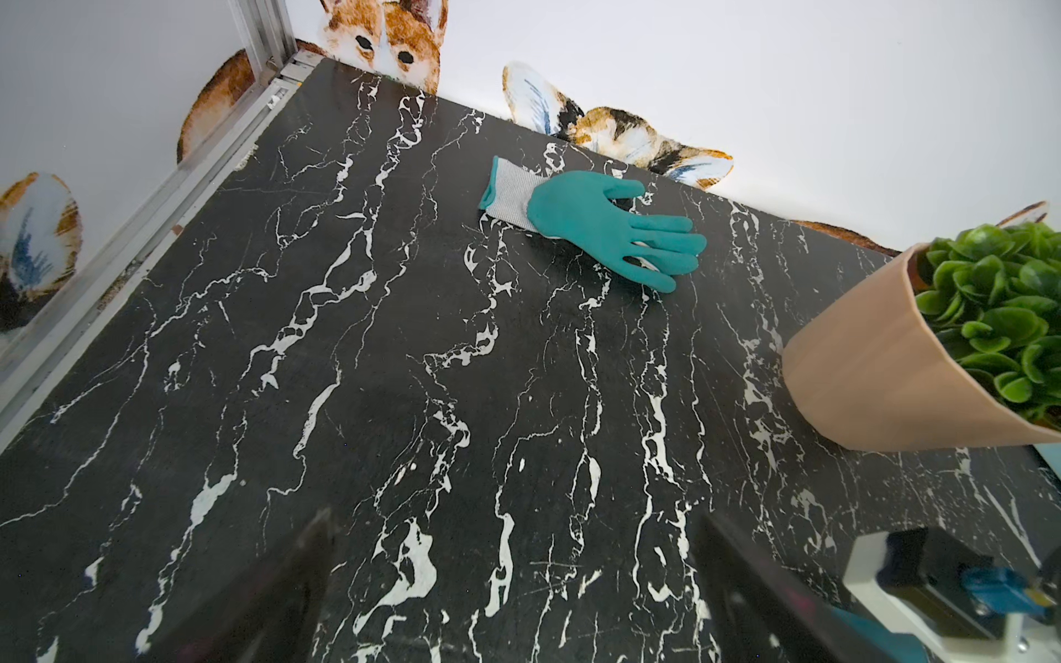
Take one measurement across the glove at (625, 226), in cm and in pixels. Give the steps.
True span ≈ 21.5 cm
Edge pixels: (494, 166), (697, 259)
Apparent span = √((697 − 494)² + (259 − 166)²) = 223 px
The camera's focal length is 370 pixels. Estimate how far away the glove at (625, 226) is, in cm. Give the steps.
Depth = focal length × true span ÷ apparent span = 370 × 21.5 ÷ 223 = 35.7 cm
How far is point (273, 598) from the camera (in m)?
0.073
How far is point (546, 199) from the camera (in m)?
0.359
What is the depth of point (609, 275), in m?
0.358
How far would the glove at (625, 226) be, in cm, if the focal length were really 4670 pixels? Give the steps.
Depth = focal length × true span ÷ apparent span = 4670 × 21.5 ÷ 223 = 450.2 cm
